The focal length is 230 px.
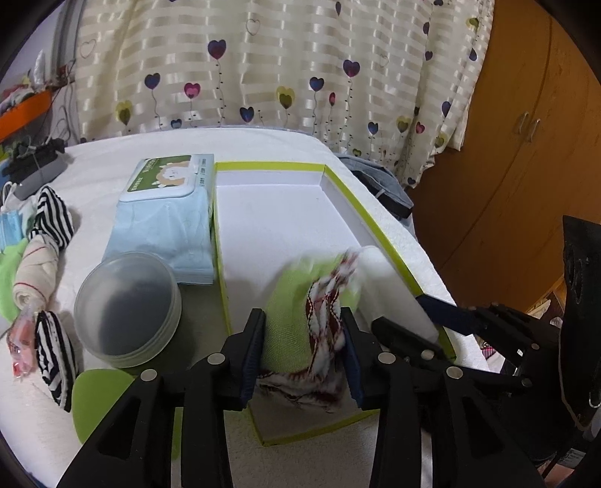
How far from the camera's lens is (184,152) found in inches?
13.06

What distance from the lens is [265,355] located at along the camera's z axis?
106 mm

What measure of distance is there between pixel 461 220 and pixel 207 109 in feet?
3.275

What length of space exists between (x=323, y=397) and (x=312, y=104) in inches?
29.05

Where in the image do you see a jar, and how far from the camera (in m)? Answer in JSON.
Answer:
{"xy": [128, 308], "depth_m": 0.098}

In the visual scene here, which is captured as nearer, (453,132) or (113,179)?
(113,179)

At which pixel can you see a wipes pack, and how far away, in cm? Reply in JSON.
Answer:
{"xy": [165, 210], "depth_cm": 14.1}

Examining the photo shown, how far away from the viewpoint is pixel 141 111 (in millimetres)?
423

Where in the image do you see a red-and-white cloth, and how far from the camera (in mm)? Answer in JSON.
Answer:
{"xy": [327, 319], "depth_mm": 114}

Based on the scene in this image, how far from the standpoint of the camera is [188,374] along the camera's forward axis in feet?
0.218

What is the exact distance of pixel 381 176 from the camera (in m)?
0.685

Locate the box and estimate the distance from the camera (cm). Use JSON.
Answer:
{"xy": [343, 210], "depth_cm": 27.8}

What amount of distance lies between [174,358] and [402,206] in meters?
0.639

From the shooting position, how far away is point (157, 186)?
0.475ft

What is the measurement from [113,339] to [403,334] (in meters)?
0.165

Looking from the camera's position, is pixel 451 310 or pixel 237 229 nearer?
pixel 451 310

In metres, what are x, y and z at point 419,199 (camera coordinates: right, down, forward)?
(0.551, -0.252, 0.946)

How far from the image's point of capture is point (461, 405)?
47 millimetres

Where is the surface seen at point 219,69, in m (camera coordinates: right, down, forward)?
(-0.229, -0.526, 0.472)

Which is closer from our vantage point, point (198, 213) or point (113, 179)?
point (198, 213)

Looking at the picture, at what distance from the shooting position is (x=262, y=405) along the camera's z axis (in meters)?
0.120

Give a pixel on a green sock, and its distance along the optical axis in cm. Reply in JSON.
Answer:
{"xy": [287, 319], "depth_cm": 11.9}
